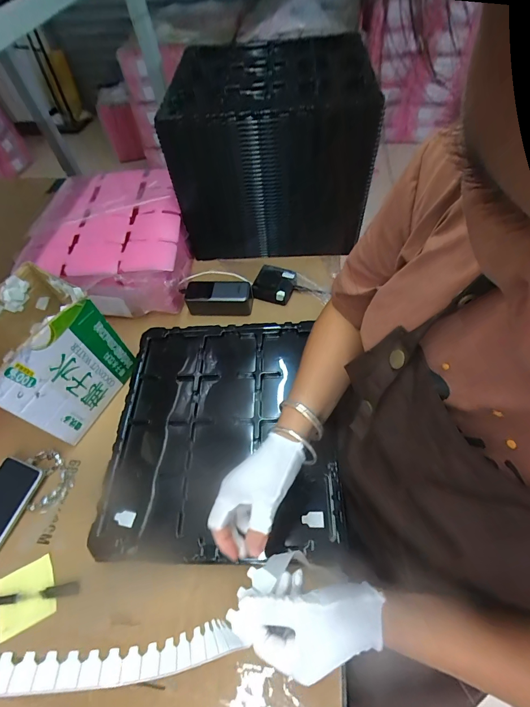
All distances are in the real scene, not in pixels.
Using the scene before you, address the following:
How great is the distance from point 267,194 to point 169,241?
22.2 cm

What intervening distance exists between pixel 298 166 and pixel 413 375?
50.3cm

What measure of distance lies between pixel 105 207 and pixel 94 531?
0.64m

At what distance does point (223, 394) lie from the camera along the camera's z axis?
21.72 inches

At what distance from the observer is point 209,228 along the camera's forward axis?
2.493 ft

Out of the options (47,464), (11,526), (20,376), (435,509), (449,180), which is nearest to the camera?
(449,180)

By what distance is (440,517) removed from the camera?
0.28 m

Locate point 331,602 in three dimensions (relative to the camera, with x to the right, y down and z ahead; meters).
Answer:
(0.060, 0.225, 0.304)

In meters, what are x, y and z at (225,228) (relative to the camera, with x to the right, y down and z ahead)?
(-0.090, -0.285, 0.767)

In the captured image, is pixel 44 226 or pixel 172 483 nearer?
pixel 172 483

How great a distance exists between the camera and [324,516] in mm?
451

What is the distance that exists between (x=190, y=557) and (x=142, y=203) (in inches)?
26.57

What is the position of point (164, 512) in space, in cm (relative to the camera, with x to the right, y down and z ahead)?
(-13.9, 21.9, 46.3)

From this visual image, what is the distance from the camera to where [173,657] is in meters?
0.36

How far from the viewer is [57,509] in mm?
523

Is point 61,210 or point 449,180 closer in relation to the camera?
point 449,180

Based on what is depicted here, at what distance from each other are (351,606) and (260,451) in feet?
0.54

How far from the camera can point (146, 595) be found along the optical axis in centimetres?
45.9

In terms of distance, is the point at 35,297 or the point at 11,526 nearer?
the point at 11,526

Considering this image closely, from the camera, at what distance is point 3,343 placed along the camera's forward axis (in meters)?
0.56

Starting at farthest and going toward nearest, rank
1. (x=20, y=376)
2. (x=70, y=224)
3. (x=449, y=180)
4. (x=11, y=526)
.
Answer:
(x=70, y=224)
(x=11, y=526)
(x=20, y=376)
(x=449, y=180)

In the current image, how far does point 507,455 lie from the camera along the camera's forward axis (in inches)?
9.92

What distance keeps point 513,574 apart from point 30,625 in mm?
563
